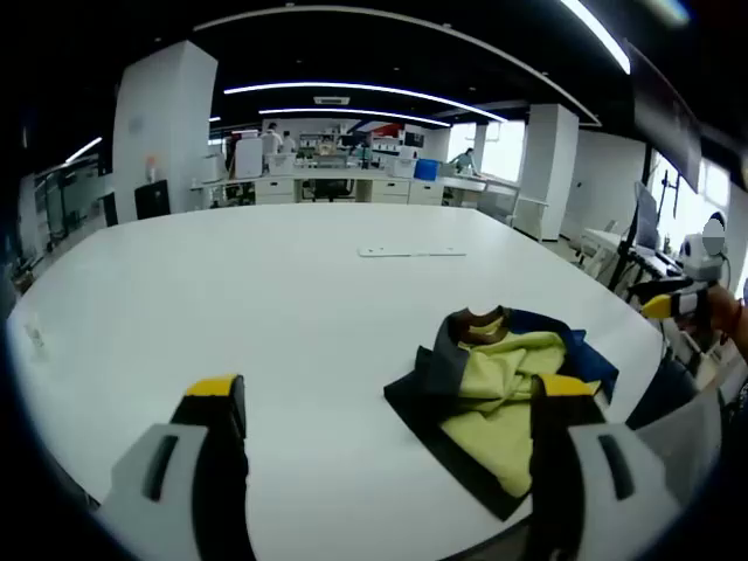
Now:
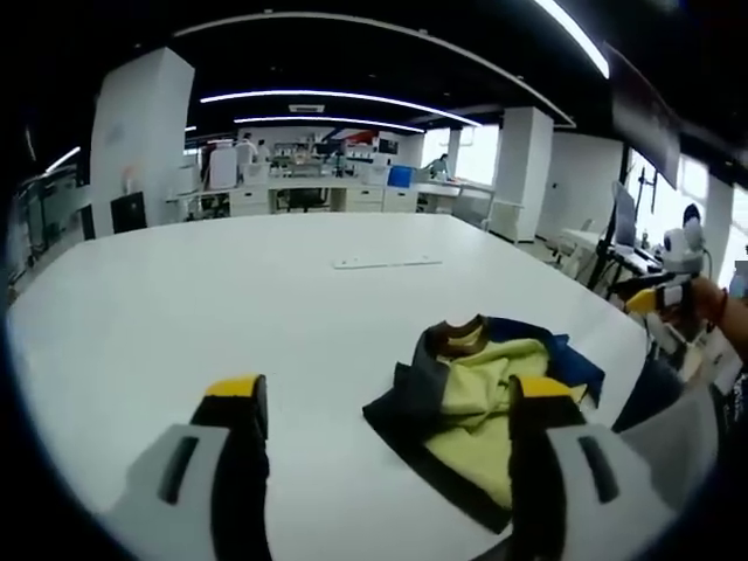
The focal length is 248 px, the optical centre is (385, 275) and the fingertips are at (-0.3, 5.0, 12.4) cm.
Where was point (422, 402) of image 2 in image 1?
[441, 385]
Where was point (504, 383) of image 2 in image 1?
[521, 373]
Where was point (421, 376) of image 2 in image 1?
[442, 360]
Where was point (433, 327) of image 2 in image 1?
[455, 314]
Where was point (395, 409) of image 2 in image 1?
[416, 390]
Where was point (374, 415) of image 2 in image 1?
[395, 395]
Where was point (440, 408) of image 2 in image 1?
[458, 391]
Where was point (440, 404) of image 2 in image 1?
[458, 388]
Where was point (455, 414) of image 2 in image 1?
[472, 397]
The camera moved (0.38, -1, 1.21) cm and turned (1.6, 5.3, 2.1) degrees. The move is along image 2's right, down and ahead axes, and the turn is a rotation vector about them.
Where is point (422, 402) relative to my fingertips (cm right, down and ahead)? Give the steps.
Match in image 1: (441, 385)
Lens distortion: too large to triangulate
Depth by eye ~ 20.9 cm
Right of the camera ~ 3.5 cm
Down from the camera ~ 11.9 cm
From the fingertips = (right, down, depth) - fingertips = (3.5, 11.9, 20.9) - (-0.3, 5.0, 12.4) = (3.8, 6.9, 8.5) cm
Would the fingertips close on that exact spot? no
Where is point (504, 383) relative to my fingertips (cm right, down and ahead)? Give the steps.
Match in image 1: (521, 373)
Lens distortion: too large to triangulate
Depth by eye ~ 27.8 cm
Right of the camera ~ 15.8 cm
Down from the camera ~ 14.3 cm
From the fingertips = (right, down, depth) - fingertips = (15.8, 14.3, 27.8) - (-0.3, 5.0, 12.4) = (16.1, 9.3, 15.4) cm
Would the fingertips close on that exact spot? no
